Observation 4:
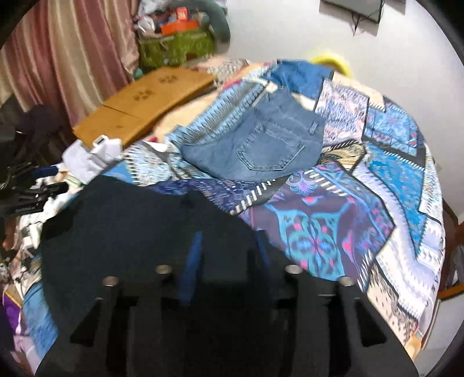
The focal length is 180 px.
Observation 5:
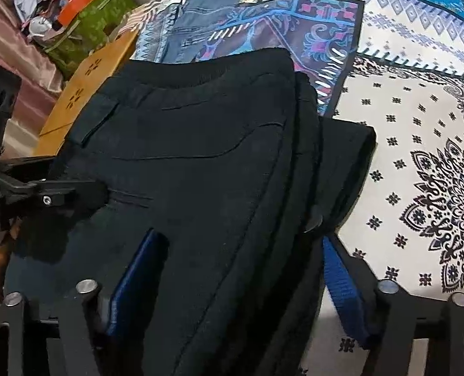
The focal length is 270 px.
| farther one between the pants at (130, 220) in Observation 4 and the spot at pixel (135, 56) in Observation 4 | the spot at pixel (135, 56) in Observation 4 |
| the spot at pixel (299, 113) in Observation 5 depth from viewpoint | 12.9 centimeters |
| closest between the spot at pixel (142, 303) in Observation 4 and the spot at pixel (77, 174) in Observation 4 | the spot at pixel (142, 303) in Observation 4 |
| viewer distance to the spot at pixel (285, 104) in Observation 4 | 40.5 centimeters |
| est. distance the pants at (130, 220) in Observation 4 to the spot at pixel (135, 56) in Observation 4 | 168.3 centimeters |
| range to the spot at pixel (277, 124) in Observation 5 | 12.4 centimeters |
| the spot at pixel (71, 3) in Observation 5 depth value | 101.4 centimeters |
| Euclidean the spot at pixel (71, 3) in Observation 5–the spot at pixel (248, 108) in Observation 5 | 155.5 centimeters |
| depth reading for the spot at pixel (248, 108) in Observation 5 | 13.9 centimeters |
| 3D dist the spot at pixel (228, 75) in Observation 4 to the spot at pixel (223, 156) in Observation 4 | 58.2 centimeters |
